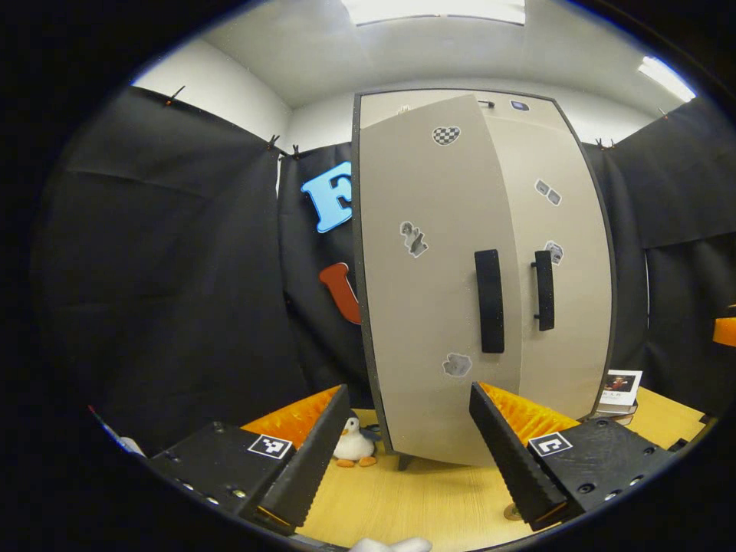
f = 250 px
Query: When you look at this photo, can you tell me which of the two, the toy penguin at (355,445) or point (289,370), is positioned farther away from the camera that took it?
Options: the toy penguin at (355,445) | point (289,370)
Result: point (289,370)
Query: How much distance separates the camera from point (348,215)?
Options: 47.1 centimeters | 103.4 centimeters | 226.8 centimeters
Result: 103.4 centimeters
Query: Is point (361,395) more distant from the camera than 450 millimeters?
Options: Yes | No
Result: Yes
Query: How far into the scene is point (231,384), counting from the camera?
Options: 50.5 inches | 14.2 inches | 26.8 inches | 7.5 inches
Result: 26.8 inches
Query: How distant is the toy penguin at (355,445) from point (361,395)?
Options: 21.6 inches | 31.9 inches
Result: 21.6 inches
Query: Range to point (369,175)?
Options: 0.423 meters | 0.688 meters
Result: 0.423 meters
